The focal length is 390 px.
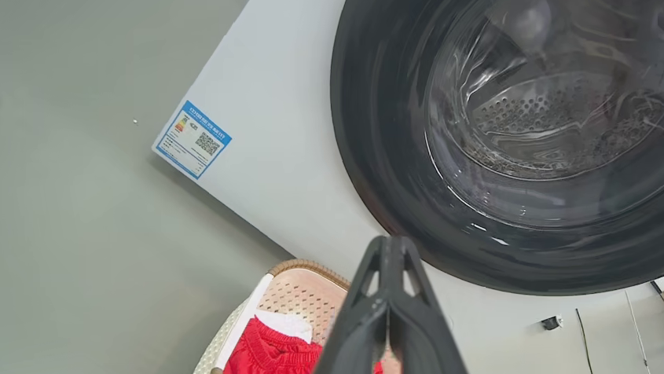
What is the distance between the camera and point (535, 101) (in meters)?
0.436

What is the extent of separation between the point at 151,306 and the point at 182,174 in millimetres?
223

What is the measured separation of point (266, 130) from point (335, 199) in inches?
5.06

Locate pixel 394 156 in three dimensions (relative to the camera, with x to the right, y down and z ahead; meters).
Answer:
(0.075, -0.035, 0.455)

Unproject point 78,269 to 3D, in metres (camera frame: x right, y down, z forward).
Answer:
(-0.297, 0.099, 0.476)

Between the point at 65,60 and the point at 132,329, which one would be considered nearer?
the point at 132,329

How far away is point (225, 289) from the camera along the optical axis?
0.576 meters

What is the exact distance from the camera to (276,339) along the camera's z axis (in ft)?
1.677

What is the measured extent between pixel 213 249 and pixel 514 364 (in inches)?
37.84

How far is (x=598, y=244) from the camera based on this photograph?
0.446m

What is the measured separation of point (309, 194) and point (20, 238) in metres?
0.335

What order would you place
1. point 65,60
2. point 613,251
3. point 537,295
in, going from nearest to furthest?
point 613,251 → point 537,295 → point 65,60

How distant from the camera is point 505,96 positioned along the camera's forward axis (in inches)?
17.44

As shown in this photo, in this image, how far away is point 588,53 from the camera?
1.263 feet

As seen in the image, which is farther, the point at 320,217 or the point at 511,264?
the point at 320,217

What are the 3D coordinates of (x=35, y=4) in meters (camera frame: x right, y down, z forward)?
(-0.441, -0.272, 0.646)

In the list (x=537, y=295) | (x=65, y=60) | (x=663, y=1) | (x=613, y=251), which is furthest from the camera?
(x=65, y=60)

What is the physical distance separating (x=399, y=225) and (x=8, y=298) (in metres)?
0.436

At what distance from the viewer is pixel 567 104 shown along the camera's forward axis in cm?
42.5

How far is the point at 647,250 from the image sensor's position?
414 millimetres

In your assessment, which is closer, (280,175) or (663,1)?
(663,1)

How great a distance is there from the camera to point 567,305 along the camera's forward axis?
0.518m

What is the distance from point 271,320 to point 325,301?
0.270ft
